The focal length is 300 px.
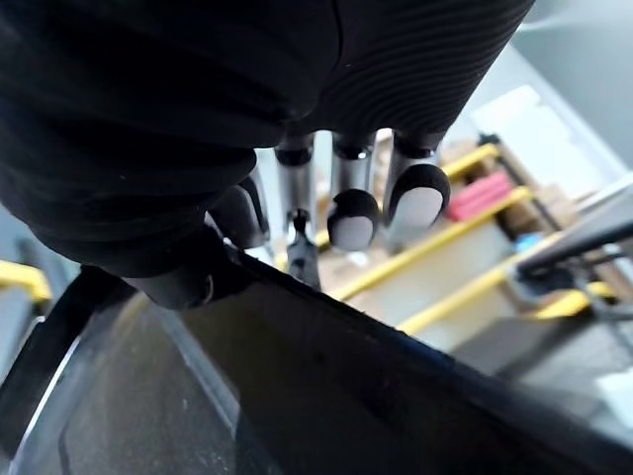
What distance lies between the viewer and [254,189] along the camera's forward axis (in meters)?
0.120

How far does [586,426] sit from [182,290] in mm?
119

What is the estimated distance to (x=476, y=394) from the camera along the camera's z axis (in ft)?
0.291

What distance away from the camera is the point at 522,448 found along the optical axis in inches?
3.33

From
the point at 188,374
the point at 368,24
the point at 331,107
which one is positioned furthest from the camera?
the point at 188,374

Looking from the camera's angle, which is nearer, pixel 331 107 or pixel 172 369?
pixel 331 107

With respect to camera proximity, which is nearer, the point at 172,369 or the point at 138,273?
the point at 138,273

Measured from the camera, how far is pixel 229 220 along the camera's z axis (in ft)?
0.394

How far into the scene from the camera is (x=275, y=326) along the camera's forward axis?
0.352 ft

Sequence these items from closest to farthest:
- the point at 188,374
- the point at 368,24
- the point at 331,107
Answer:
the point at 368,24 < the point at 331,107 < the point at 188,374

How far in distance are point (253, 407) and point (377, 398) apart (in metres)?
0.041

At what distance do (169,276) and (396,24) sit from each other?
0.286 ft

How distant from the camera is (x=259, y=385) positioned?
10.2 cm

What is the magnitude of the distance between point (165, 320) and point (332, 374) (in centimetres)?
10.1

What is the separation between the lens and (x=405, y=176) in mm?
130

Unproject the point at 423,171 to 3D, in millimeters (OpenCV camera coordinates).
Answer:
(49, -34, 128)

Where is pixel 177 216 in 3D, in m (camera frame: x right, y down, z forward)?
(-0.031, -0.008, 0.071)

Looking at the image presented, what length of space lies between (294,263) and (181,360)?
6.8cm

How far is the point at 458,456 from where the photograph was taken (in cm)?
9.2

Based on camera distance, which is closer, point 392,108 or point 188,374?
point 392,108

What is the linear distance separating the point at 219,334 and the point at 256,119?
9.1 cm

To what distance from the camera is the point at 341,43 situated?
0.210 feet

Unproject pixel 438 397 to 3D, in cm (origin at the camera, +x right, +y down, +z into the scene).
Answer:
(4.1, 4.7, 9.5)
